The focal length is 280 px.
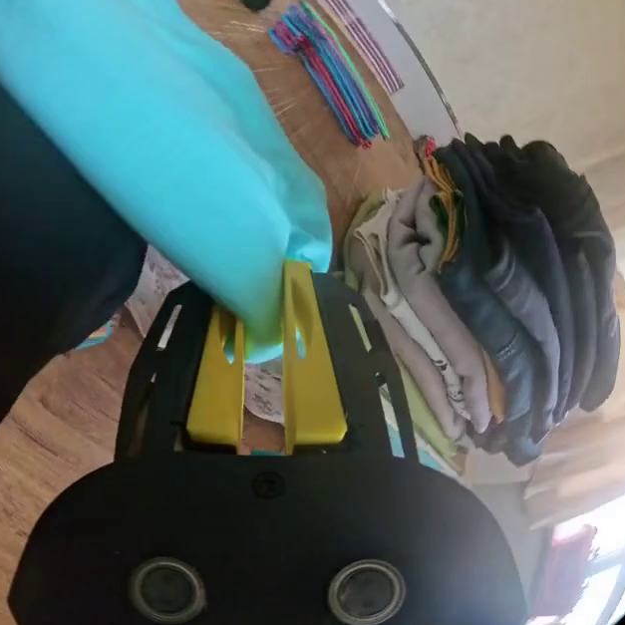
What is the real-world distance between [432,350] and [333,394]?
13.94 inches

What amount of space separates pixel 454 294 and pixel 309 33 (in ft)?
2.06

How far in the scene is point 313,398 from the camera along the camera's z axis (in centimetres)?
7.2

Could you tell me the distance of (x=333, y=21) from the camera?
1282 mm

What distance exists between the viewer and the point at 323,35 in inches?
16.80

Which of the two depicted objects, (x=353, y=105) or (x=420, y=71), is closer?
(x=353, y=105)

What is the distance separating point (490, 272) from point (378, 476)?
23.1 cm

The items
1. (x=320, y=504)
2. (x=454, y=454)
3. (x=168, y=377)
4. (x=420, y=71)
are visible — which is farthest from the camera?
(x=420, y=71)

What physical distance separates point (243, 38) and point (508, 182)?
0.48 meters

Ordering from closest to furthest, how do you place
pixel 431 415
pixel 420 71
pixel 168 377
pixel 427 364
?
pixel 168 377 < pixel 427 364 < pixel 431 415 < pixel 420 71

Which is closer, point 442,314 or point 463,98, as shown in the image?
point 442,314

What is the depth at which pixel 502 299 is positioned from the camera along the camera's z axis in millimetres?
231

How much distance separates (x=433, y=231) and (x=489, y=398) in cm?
28.6

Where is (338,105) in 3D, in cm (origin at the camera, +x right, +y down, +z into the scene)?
(8.2, -49.9, 56.2)

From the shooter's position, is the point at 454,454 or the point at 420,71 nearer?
the point at 454,454

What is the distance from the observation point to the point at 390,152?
1.02 metres

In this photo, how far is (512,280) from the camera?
223mm

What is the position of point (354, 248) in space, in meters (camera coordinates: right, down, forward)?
(0.060, -0.088, 0.383)

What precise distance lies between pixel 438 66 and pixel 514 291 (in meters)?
2.33

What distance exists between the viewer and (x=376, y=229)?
15.86 inches

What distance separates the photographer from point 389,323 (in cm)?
35.4

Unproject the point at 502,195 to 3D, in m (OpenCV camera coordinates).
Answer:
(0.191, -0.103, 0.224)

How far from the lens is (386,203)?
0.49m
